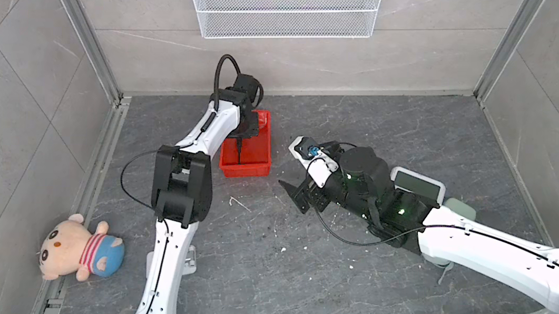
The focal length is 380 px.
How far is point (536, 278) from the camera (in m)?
0.45
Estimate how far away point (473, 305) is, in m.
0.83
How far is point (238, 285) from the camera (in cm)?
85.4
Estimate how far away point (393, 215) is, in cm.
58.2
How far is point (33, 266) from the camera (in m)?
0.84
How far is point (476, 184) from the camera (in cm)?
103.1
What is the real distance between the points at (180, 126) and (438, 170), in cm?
75.1
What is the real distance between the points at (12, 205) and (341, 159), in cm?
69.4
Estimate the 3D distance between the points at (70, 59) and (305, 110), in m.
0.68
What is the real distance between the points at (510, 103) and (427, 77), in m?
0.25
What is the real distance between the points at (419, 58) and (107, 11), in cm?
90.7
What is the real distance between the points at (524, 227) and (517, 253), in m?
0.57
